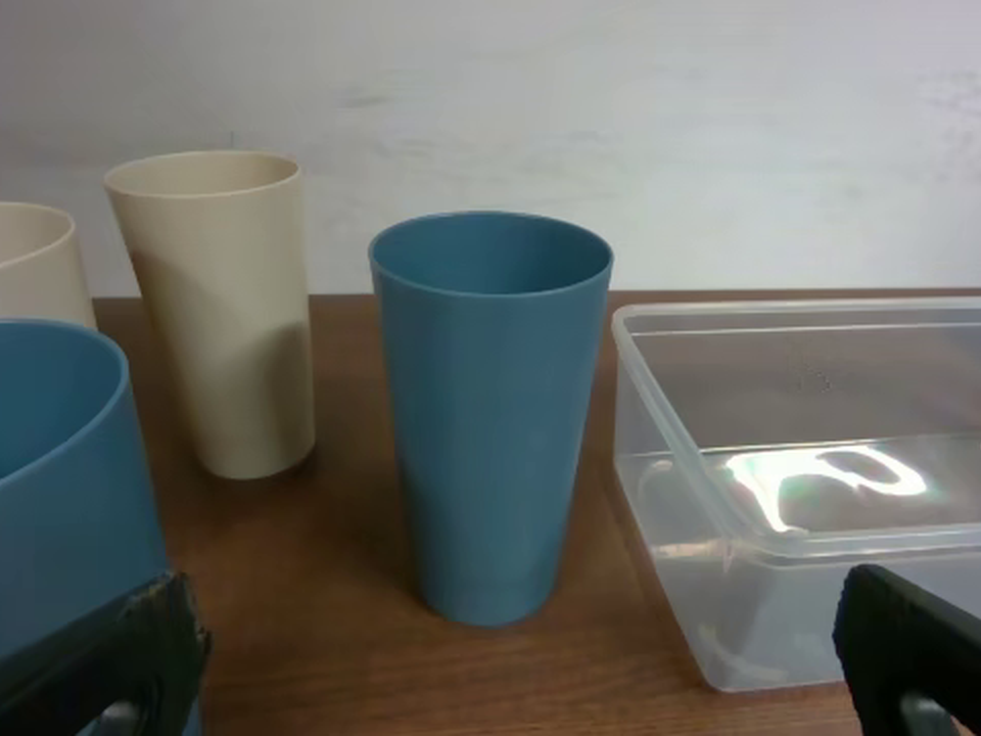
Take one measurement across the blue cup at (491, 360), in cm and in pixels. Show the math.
Actual size ≈ 17.9 cm
Endpoints: (491, 213), (491, 624)
Size in the image = 624 - 213 = 411 px
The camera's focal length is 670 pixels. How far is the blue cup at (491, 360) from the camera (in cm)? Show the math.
Distance from the camera = focal length · actual size / size in the image = 670 · 17.9 / 411 = 29.2 cm
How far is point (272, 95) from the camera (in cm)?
52.2
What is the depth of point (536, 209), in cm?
60.0
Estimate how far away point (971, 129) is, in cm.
61.9
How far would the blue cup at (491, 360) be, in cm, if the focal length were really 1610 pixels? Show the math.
Distance from the camera = focal length · actual size / size in the image = 1610 · 17.9 / 411 = 70.1 cm
